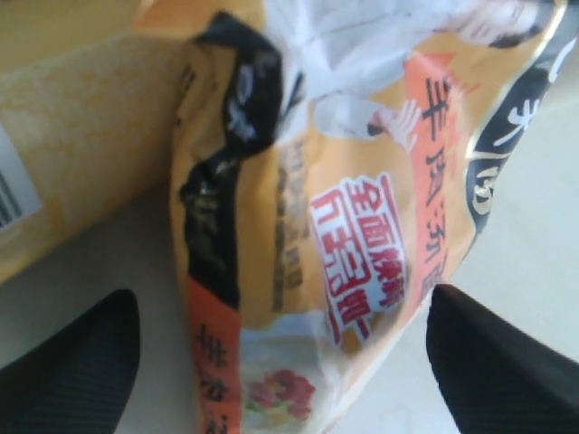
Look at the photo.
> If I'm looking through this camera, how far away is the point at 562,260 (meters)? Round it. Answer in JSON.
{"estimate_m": 0.33}
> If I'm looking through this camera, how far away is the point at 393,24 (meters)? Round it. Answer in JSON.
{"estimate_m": 0.09}
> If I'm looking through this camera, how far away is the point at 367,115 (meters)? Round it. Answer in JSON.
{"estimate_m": 0.10}
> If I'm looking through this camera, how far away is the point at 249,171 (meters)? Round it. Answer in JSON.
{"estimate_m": 0.07}
